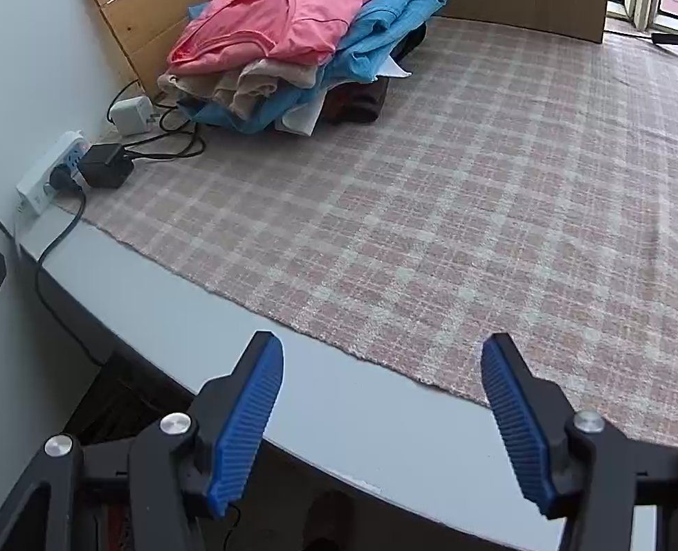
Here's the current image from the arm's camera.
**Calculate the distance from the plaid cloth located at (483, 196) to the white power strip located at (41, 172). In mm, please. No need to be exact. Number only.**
584

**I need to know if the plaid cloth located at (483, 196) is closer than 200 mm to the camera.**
No.

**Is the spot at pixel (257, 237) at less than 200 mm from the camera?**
No.

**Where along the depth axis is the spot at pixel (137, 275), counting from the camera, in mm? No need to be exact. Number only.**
433

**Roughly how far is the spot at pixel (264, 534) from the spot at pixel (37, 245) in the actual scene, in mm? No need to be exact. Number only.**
834

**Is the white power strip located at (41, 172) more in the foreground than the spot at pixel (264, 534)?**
Yes.

